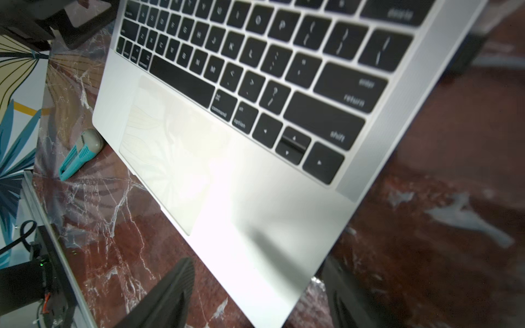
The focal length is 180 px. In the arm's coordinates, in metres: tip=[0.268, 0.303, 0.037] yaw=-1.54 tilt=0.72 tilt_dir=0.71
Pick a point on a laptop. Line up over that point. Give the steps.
Laptop: at (259, 103)
Spot straight below the gripper: (274, 253)
Error right in the image ~ -0.007 m
Error up in the image ~ 0.086 m
Image right, in the arm's axes = (cos(yaw), sin(yaw)) = (cos(-1.54), sin(-1.54)) = (0.031, -1.000)
Image up, in the arm's axes = (-sin(yaw), cos(yaw)) = (1.000, 0.031)
Move = error right * image right + error up * image up = -0.007 * (0.031, -1.000) + 0.086 * (1.000, 0.031) = (0.086, 0.010) m
Target = tip + move = (0.268, 0.303) + (0.086, 0.010) = (0.354, 0.313) m
Distance to move = sqrt(0.086**2 + 0.010**2) = 0.087 m
Lined up already (within 0.02 m)? 0.087 >= 0.02, so no
